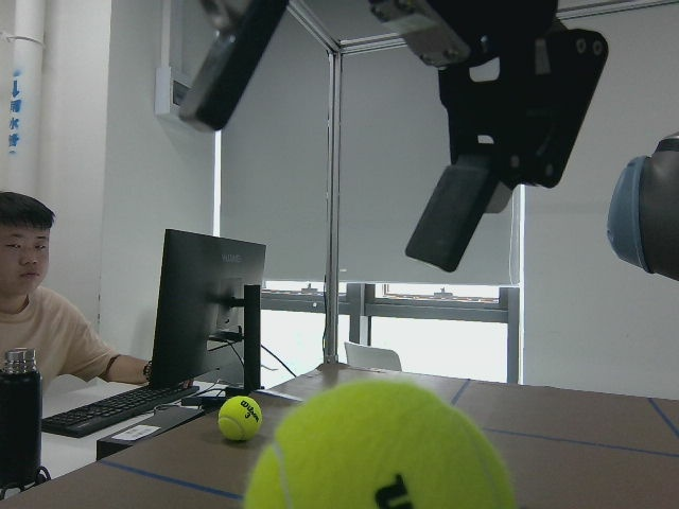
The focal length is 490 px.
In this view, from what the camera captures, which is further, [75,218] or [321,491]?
[75,218]

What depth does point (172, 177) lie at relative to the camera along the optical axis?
8.469 feet

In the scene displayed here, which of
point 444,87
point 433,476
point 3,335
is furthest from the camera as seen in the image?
point 3,335

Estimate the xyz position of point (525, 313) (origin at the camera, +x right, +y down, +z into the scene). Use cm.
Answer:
(86.9, 26.6, 230.0)

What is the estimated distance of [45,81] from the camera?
2.26m

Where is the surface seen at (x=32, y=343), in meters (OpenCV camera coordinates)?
(-0.827, 0.233, 1.321)

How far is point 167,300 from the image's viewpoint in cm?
95.2

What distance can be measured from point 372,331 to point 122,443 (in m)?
2.11

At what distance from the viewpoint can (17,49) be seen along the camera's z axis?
7.080ft

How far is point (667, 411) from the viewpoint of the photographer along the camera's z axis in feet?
3.27

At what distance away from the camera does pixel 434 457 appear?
16.7 centimetres

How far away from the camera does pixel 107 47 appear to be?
216.7cm

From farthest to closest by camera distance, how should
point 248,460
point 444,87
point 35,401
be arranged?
point 35,401
point 248,460
point 444,87

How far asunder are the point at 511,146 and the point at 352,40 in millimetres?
1356

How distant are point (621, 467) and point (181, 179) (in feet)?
7.96

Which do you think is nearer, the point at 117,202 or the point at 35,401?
the point at 35,401

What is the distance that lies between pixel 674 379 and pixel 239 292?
189.8 centimetres

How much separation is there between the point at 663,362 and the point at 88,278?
2501 mm

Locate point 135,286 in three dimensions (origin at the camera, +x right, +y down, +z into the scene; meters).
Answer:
(-0.967, 0.144, 2.331)

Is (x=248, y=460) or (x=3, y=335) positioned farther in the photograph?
(x=3, y=335)

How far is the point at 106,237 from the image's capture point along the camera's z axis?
2172 mm

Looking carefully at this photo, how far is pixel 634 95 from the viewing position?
2.17m

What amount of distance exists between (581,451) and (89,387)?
1336mm
